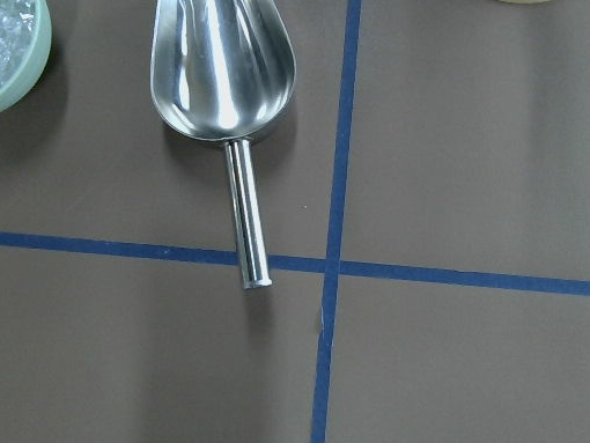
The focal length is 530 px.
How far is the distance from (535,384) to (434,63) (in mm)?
237

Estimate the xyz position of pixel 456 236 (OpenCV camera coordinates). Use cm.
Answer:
(11.4, 1.1, 37.5)

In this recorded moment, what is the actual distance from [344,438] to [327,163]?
19.1 cm

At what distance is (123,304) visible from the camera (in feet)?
1.261

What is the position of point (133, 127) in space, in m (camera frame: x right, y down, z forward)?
(-0.118, -0.069, 0.393)

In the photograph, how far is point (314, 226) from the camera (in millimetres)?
381

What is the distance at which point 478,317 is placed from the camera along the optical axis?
1.217 ft

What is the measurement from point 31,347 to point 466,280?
0.310 m

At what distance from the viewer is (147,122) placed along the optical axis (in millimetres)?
393

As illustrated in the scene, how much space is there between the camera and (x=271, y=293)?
38.0 cm

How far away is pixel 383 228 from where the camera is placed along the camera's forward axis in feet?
1.242

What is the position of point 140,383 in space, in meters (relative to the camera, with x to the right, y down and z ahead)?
(-0.108, 0.113, 0.380)

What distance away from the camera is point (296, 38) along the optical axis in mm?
391

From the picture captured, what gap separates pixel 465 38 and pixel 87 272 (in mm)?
322

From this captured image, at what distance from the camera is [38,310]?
38.7cm

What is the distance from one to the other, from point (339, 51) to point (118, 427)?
30.9 centimetres

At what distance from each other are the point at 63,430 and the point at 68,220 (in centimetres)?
14.7

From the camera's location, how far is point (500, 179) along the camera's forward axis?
14.82 inches
